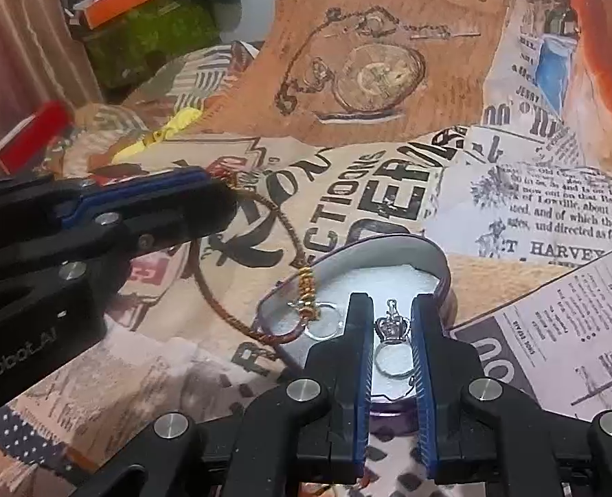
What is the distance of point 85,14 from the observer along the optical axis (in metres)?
1.250

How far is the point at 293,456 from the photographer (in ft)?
0.226

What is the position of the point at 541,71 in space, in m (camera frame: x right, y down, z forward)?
(0.302, -0.229, 0.455)

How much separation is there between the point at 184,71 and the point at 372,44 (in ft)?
2.417

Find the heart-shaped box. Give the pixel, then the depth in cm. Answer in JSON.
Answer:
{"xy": [398, 261], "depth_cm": 23.0}

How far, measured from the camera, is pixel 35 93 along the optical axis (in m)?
1.492

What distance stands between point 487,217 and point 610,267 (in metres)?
0.085

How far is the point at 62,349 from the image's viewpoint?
73 mm

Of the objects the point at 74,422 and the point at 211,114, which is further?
the point at 211,114

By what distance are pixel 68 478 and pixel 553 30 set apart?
2.608 feet

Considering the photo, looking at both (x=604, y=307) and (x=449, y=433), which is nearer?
(x=449, y=433)

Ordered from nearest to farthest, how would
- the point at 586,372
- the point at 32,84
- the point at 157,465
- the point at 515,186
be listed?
the point at 157,465
the point at 586,372
the point at 515,186
the point at 32,84

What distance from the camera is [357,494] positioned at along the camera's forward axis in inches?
6.47

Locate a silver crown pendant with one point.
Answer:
(393,326)

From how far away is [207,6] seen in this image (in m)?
1.580

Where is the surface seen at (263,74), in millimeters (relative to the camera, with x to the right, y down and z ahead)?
(-74, -269, 626)

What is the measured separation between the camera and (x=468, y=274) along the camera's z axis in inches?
9.15

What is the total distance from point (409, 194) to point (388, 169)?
31 millimetres

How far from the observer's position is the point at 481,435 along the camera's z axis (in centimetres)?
6.9
